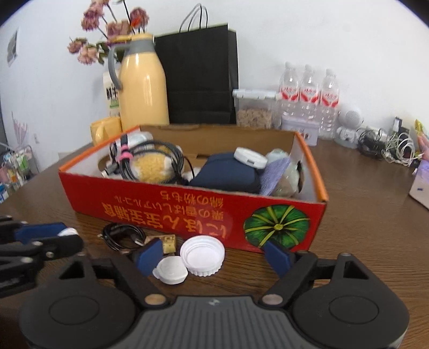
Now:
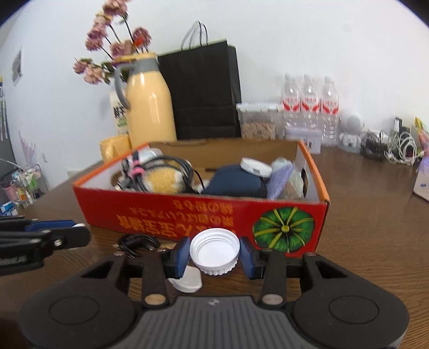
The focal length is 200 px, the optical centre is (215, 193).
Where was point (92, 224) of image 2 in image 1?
[77, 210]
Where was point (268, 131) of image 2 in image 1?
[264, 119]
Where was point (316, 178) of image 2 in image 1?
[314, 174]
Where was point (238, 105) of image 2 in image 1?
[234, 91]
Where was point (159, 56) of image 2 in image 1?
[155, 37]
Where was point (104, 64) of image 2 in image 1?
[99, 44]
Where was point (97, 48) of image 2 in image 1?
[93, 27]
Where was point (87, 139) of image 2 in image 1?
[79, 120]
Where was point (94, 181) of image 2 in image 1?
[80, 166]
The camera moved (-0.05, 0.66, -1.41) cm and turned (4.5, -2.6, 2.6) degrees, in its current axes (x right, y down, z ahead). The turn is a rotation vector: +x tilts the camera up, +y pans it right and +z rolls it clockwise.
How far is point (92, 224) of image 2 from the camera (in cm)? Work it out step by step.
Same point in image 1: (77, 210)
Lens distortion: too large to triangulate
Depth by eye ≈ 27.2 cm
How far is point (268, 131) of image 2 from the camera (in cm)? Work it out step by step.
Same point in image 1: (264, 119)
Lens distortion: too large to triangulate
Depth by eye ≈ 51.1 cm
